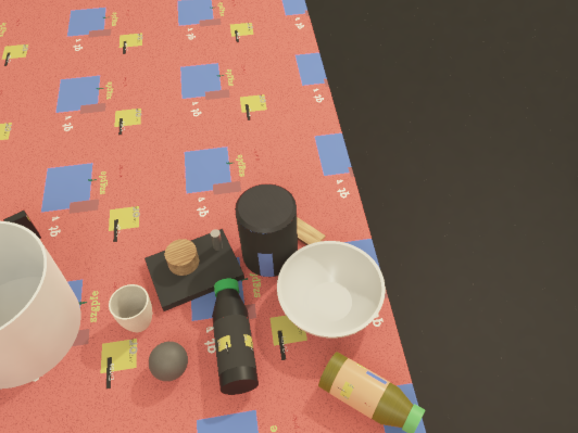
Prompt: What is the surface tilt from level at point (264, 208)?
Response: 0°

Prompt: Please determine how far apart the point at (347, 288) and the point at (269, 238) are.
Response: 131 mm

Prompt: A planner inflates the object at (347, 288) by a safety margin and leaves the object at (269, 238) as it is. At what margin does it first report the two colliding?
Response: 5 mm

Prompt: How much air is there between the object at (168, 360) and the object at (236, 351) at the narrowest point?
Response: 32 mm

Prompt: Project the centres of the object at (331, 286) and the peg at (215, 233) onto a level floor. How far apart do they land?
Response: 166 mm

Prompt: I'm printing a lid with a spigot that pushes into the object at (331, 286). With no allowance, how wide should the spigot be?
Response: 123 mm

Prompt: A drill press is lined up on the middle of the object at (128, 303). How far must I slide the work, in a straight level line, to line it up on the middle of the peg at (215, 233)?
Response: 135 mm

